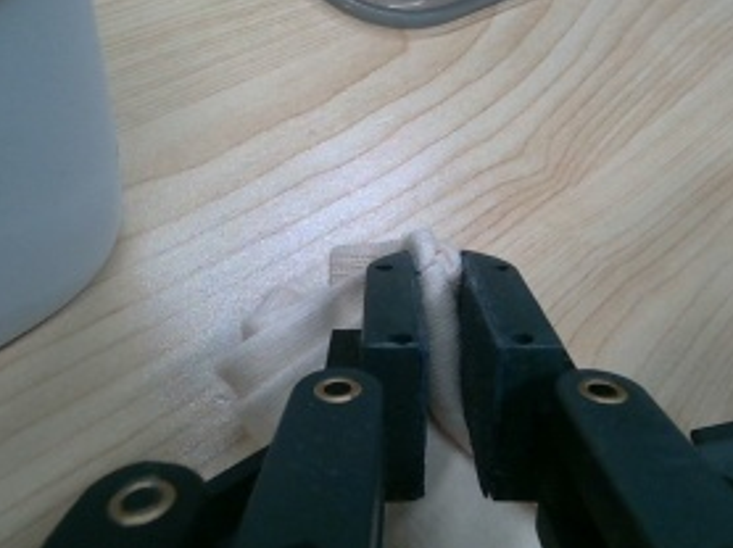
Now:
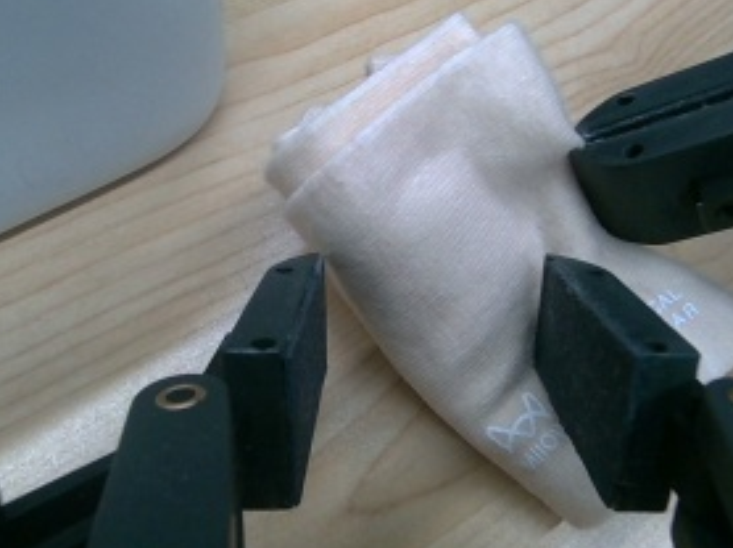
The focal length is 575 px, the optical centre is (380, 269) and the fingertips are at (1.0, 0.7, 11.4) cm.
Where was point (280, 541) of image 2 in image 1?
out of view
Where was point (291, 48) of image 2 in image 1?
[195, 164]
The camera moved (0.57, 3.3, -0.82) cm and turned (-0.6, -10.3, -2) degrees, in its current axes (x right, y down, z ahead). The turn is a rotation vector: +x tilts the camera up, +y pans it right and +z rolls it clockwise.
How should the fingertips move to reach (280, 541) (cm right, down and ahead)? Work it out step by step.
Same point in image 1: out of view, so can't triangulate
Depth by eye: about 10.2 cm
Right of the camera = (x - centre x) * depth / focal length = (280 - 380) * 10.2 / 575 = -1.8 cm
Down from the camera = (y - centre y) * depth / focal length = (541 - 269) * 10.2 / 575 = 4.8 cm
Offset = (right, down, depth) - fingertips = (-1.8, 4.8, 10.2) - (1.0, 0.7, 11.4) = (-2.8, 4.1, -1.2) cm
Between the fingers? no
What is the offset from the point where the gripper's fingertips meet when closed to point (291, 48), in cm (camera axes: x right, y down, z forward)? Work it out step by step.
Same point in image 1: (195, 164)
Lens distortion: small
Without the rotation = (195, 164) rotated by (0.6, 10.3, 2) degrees = (307, 158)
Disparity in y = 158 - 48 = 110 px
Pixels from centre = 158 - 269 = -111 px
Depth = (focal length * move down - pixels from centre * move ahead) / disparity = (575 * 3.3 - (-111) * (-0.82)) / 110 = (1897.5 - 91.02) / 110 = 1806.48 / 110 = 16.4 cm
Right of the camera = (x - centre x) * depth / focal length = (291 - 380) * 16.4 / 575 = -2.5 cm
Down from the camera = (y - centre y) * depth / focal length = (48 - 269) * 16.4 / 575 = -6.3 cm
Offset = (right, down, depth) - fingertips = (-2.5, -6.3, 16.4) - (1.0, 0.7, 11.4) = (-3.5, -7.0, 5.0) cm
Between the fingers? no
